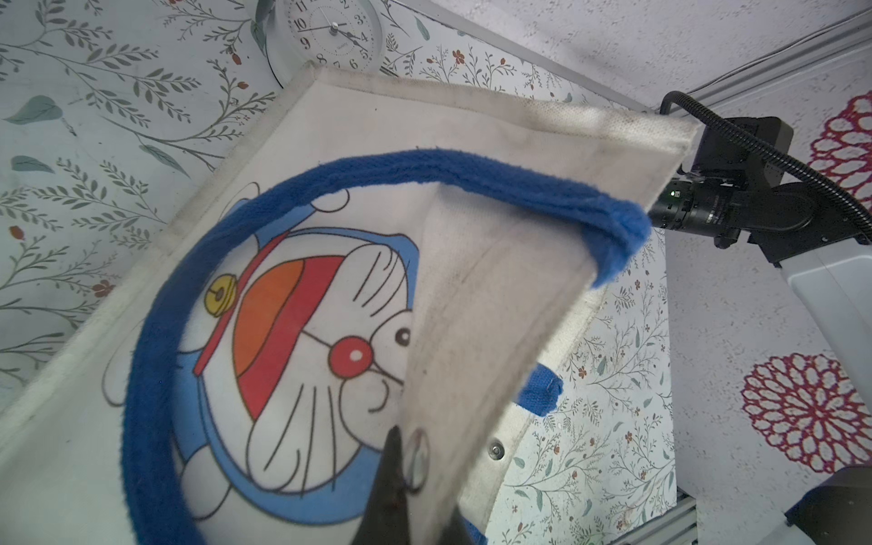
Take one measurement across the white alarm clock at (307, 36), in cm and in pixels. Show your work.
Real size ≈ 11.3 cm
Opposite edges: (266, 43), (380, 24)
Size in pixels = √((380 - 266)² + (43 - 24)²) = 116 px
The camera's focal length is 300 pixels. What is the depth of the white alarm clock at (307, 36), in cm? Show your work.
Distance from the camera = focal length · real size / size in pixels = 300 · 11.3 / 116 = 29.2 cm
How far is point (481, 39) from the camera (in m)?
0.434
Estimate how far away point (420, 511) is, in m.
0.065
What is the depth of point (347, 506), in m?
0.096
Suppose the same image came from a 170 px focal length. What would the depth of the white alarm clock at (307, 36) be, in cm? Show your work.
Distance from the camera = focal length · real size / size in pixels = 170 · 11.3 / 116 = 16.6 cm
